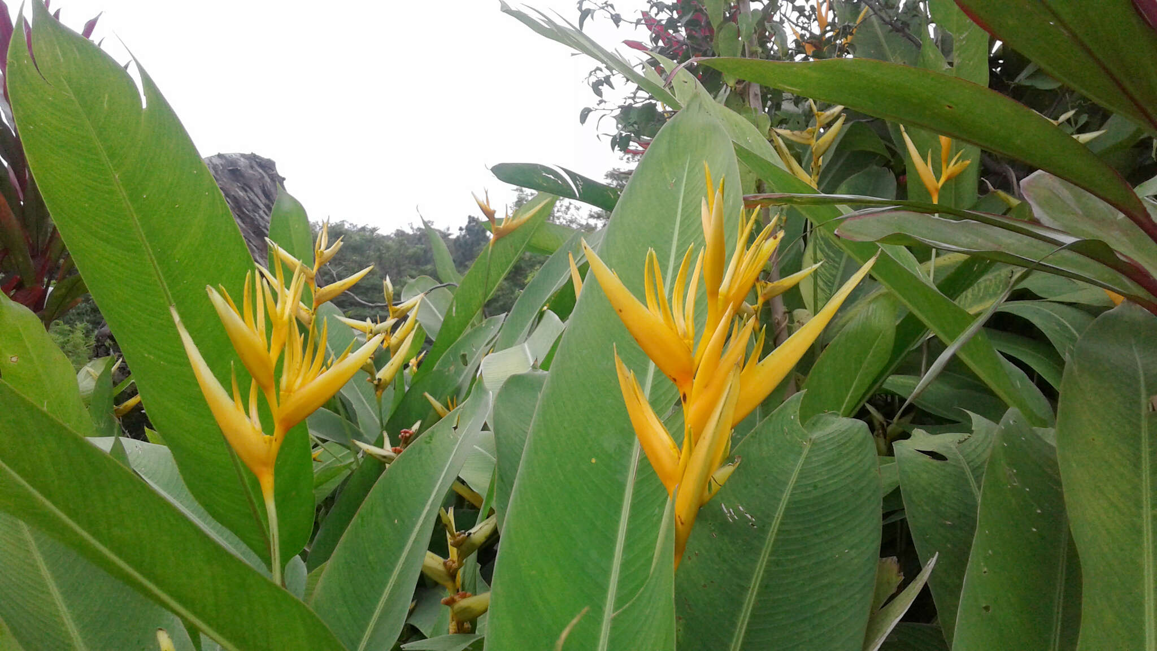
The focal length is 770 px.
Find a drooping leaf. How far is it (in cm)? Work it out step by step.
Pixel: (943, 504)
Opposite edges: (945, 434), (945, 638)
Apparent span = 638 - 434 = 204 px
Actual span ~ 16.9 cm
Depth = focal length * actual span / apparent span = 770 * 16.9 / 204 = 63.8 cm
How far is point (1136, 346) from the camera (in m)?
0.608
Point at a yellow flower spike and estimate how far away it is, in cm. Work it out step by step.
Pixel: (703, 466)
Opposite edges: (675, 568), (737, 366)
Apparent span = sqrt((737 - 675)**2 + (568 - 366)**2) = 211 px
Actual span ~ 10.8 cm
Depth = focal length * actual span / apparent span = 770 * 10.8 / 211 = 39.4 cm
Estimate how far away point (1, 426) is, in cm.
41.3
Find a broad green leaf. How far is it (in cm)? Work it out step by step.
Pixel: (917, 301)
Opposite edges: (740, 148), (1051, 420)
Apparent span = sqrt((1051 - 740)**2 + (420 - 148)**2) = 413 px
Actual span ~ 38.3 cm
Depth = focal length * actual span / apparent span = 770 * 38.3 / 413 = 71.4 cm
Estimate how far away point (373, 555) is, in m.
0.630
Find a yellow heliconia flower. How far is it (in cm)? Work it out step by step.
Pixel: (708, 358)
Opposite edges: (677, 563), (722, 184)
Apparent span = sqrt((722 - 677)**2 + (563 - 184)**2) = 382 px
Actual span ~ 20.9 cm
Depth = focal length * actual span / apparent span = 770 * 20.9 / 382 = 42.1 cm
